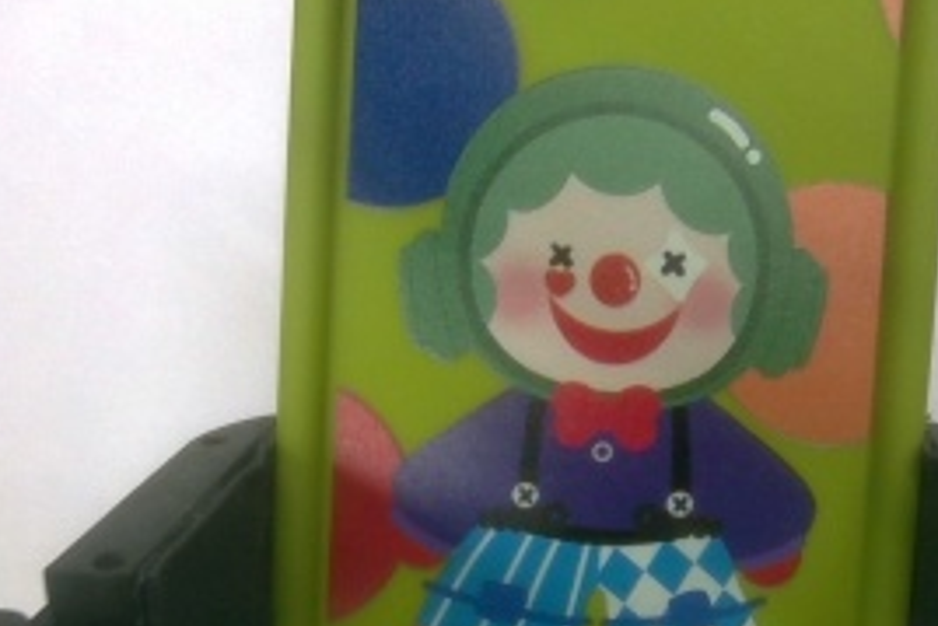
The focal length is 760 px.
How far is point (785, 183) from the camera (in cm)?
7.7
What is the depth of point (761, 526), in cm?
8.0
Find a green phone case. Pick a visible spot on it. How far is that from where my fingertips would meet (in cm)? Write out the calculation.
Where the fingertips would meet: at (577, 446), depth ≈ 11.2 cm
Green phone case: at (617, 166), depth ≈ 7.7 cm
Ahead = object depth − fingertip depth = 7.7 − 11.2 = -3.5 cm
Right of the fingertips ≈ 0.1 cm
Down from the fingertips ≈ -3.0 cm
Straight-line distance = √(ahead² + right² + down²) = √((-3.5)² + 0.1² + (-3.0)²) = 4.6 cm
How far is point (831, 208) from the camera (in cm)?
7.8
